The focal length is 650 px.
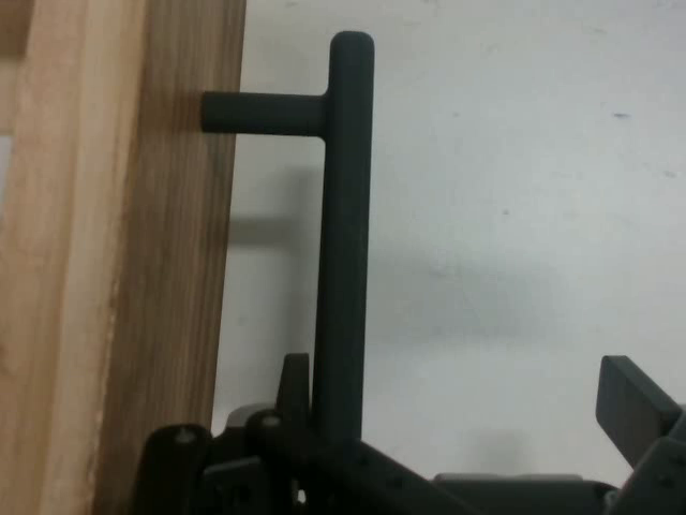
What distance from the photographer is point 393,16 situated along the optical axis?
290mm

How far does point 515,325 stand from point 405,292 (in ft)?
0.15

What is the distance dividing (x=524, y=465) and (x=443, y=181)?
116 millimetres

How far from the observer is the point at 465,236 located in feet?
0.87

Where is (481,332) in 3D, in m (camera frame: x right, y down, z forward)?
(0.055, 0.030, 0.258)

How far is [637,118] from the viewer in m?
0.28

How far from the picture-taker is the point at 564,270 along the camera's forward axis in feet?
0.86

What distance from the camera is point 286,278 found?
26.5 cm

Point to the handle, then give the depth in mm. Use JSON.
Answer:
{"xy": [344, 235], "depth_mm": 176}

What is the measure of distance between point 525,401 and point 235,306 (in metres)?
0.12

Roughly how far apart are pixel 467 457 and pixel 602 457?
0.05 metres

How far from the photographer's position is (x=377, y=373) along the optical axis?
0.26m

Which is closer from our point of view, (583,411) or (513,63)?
(583,411)

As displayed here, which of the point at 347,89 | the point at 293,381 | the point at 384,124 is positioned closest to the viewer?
the point at 293,381

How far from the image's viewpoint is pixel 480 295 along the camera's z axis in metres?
0.26

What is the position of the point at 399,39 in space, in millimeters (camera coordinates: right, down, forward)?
(25, -96, 287)

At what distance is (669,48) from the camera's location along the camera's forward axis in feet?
0.93

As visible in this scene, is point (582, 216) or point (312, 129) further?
point (582, 216)
